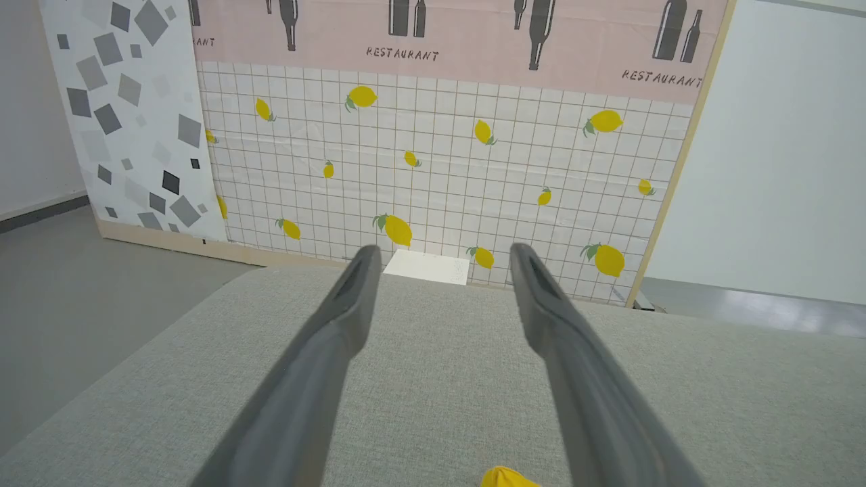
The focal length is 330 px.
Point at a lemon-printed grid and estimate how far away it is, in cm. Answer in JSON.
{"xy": [461, 197], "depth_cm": 89.0}
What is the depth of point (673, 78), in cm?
70.9
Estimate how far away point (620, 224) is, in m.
0.85
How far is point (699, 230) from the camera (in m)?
0.99
